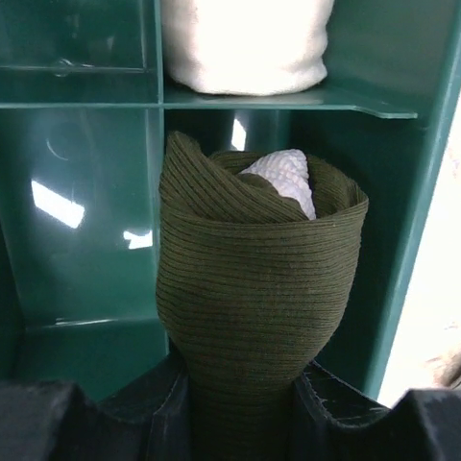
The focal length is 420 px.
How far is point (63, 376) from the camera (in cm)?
17.2
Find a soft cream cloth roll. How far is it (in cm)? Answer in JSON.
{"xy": [246, 43], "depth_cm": 10.0}
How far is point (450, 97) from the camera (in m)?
0.092
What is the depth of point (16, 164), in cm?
15.5
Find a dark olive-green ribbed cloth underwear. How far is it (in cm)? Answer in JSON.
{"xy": [255, 278], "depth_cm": 9.0}
